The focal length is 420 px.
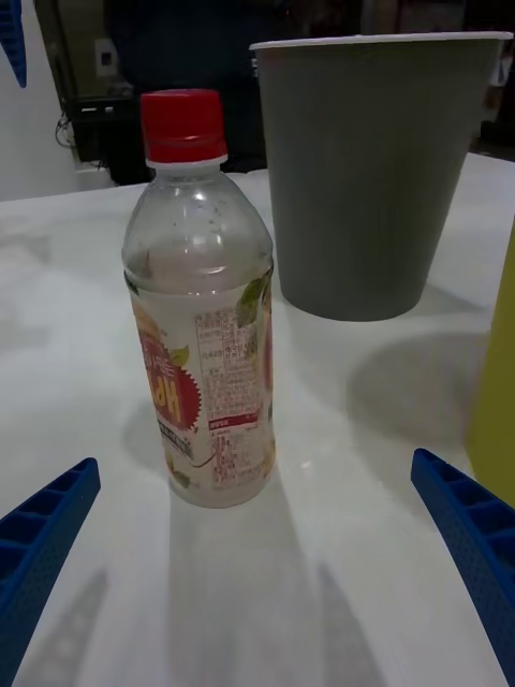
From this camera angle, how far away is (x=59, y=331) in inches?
16.35

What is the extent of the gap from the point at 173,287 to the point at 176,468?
11.8 centimetres

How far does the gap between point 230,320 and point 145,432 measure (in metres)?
0.156

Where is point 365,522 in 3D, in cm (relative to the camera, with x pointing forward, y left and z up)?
(23.9, -6.4, -10.0)

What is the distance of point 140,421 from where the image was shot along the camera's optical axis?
1.016ft

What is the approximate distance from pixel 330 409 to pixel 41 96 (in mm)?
2683

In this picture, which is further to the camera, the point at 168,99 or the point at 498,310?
the point at 498,310

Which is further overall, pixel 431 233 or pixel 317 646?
pixel 431 233

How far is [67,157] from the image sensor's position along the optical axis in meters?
2.525

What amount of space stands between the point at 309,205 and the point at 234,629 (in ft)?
1.013

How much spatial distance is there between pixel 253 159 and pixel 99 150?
1.749m

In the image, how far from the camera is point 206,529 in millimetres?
237

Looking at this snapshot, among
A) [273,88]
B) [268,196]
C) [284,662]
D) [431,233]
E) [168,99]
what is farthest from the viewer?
[268,196]

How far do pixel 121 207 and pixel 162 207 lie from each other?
661 mm

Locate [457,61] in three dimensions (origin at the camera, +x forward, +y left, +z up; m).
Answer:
(0.280, -0.138, 0.192)

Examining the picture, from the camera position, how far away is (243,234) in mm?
171

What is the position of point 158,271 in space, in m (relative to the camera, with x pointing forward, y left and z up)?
(0.166, 0.037, 0.030)

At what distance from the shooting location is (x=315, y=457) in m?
0.279

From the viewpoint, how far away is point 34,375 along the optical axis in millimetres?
357

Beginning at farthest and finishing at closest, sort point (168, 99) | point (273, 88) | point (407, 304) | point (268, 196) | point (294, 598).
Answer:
point (268, 196), point (407, 304), point (273, 88), point (294, 598), point (168, 99)

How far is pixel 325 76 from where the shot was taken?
292 millimetres

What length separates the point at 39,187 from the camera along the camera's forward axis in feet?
8.077

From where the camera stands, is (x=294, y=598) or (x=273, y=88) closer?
(x=294, y=598)
